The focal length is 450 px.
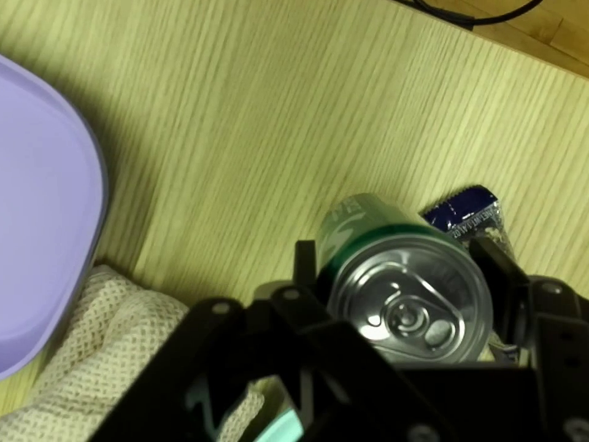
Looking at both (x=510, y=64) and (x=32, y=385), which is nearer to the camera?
(x=510, y=64)

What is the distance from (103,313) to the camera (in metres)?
0.259

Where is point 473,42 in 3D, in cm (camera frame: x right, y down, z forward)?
(9.8, -9.8, 24.2)

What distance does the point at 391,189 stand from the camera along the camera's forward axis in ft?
0.844

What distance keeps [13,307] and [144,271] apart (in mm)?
83

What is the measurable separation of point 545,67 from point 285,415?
0.789 ft

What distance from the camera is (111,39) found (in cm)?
25.1

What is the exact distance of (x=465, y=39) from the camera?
0.241m

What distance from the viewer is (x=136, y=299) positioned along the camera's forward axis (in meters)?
0.246

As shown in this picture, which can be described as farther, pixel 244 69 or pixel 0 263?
pixel 0 263

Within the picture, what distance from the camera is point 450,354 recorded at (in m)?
0.144

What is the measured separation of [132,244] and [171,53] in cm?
11.2

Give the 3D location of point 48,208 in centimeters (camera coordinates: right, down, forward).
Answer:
(-14.2, -0.7, 26.6)

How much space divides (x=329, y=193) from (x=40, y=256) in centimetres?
17.4

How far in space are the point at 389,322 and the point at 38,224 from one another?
220 mm

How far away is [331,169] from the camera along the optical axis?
0.842ft

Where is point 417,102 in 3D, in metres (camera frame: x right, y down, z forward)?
(0.069, -0.066, 0.248)

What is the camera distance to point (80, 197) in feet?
0.865

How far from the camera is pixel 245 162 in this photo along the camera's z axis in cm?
25.8

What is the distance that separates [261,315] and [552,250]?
0.212m

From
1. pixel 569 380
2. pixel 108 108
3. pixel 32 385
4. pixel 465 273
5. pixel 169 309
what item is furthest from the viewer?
pixel 32 385

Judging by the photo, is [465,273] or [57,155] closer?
[465,273]

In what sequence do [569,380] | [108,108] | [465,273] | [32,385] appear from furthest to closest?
[32,385] > [108,108] > [465,273] > [569,380]
